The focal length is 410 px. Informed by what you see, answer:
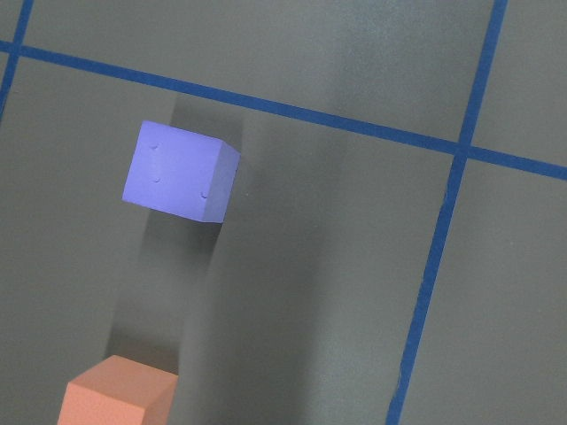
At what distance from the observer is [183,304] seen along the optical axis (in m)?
0.345

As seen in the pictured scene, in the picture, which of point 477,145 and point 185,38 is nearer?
point 477,145

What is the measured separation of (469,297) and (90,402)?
291 mm

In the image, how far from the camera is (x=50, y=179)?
1.189 ft

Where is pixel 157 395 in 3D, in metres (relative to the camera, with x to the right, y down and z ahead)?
(-0.094, 0.138, 0.307)

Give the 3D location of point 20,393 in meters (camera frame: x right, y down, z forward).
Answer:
(-0.230, 0.160, 0.358)

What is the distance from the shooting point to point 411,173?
0.329 meters

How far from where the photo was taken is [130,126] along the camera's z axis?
0.356 m

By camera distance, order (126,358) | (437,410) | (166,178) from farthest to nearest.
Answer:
(126,358) > (437,410) > (166,178)

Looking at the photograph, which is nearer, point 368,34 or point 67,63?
point 368,34

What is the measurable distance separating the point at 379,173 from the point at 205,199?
14.2 cm

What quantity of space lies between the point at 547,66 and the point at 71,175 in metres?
0.404

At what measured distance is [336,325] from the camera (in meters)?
0.331

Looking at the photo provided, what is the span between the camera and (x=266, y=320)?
0.338 m

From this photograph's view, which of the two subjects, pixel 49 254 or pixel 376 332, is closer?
pixel 376 332

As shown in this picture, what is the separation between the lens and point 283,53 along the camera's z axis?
0.344m

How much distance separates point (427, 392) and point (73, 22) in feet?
1.426

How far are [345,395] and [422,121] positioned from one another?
0.749ft

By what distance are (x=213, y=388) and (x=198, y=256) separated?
0.361 feet

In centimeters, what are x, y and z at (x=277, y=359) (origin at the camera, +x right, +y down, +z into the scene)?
(-0.4, 12.0, 33.5)

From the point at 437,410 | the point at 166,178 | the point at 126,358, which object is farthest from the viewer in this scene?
the point at 126,358

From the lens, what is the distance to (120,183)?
0.355 meters

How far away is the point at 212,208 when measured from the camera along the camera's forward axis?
0.304m
